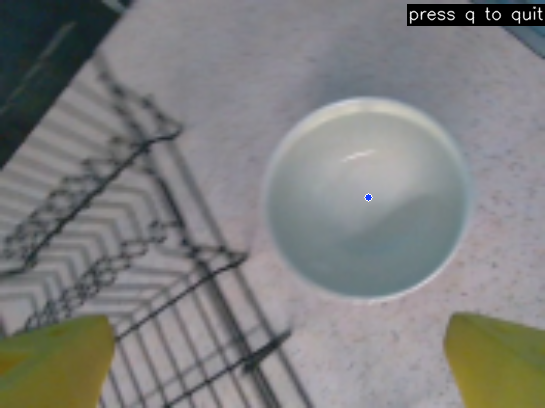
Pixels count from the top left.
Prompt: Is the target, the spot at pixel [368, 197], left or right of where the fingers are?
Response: right

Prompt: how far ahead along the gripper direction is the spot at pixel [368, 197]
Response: about 0.177 metres

